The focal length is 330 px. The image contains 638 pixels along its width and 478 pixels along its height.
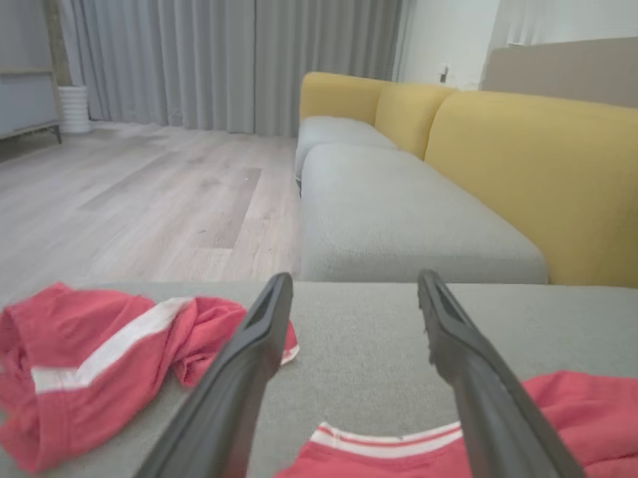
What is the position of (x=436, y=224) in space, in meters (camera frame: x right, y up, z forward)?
(0.282, 0.036, 0.753)

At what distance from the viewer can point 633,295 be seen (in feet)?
1.684

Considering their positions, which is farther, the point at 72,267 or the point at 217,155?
the point at 217,155

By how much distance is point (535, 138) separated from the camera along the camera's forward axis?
85.4cm

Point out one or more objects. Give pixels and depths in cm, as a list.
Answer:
- garment (593,418): 23.1 cm

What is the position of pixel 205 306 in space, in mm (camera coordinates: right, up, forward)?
(-115, -69, 340)

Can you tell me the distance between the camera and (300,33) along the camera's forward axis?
3325 millimetres

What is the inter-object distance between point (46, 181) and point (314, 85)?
1.897 metres

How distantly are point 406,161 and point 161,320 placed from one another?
4.132 ft

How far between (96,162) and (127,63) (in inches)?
69.16

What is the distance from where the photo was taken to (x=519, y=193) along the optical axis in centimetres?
88.9

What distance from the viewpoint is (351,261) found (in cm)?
66.0

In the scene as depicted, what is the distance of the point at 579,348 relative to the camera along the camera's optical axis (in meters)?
0.356

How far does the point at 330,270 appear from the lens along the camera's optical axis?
67.3 cm

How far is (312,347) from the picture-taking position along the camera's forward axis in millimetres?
346

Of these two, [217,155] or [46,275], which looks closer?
[46,275]

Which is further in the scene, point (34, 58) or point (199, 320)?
point (34, 58)

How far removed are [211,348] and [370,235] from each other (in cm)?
45.0
